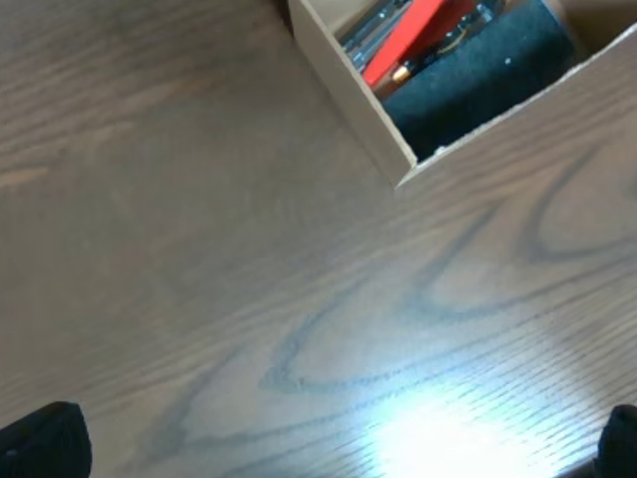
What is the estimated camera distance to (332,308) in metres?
0.407

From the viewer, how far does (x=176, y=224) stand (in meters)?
0.413

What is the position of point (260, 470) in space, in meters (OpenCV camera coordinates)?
(-0.042, 0.167, 0.403)

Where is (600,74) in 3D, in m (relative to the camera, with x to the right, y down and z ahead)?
(0.214, -0.125, 0.411)

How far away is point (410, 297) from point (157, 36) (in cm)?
27.2

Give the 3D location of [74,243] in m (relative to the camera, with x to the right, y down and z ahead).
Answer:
(-0.179, 0.003, 0.414)

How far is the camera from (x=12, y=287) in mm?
413

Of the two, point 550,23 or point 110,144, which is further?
point 110,144

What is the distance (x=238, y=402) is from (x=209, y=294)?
0.265ft

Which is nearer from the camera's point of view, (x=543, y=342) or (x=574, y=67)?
(x=574, y=67)

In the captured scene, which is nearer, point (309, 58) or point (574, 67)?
point (574, 67)

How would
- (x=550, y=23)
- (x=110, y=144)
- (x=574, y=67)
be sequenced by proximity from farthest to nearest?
1. (x=110, y=144)
2. (x=550, y=23)
3. (x=574, y=67)

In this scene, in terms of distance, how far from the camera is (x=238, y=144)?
41.5cm

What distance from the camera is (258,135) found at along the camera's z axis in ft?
1.360

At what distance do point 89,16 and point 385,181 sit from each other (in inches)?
10.04

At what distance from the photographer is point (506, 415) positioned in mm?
400

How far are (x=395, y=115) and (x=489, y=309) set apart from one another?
157mm

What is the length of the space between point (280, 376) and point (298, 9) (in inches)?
9.82

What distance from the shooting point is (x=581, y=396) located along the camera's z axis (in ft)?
1.310

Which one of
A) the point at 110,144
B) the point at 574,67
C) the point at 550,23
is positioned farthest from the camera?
the point at 110,144

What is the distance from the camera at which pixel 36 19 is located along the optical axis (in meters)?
0.423

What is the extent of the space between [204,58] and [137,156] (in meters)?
0.088

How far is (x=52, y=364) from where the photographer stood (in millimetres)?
410
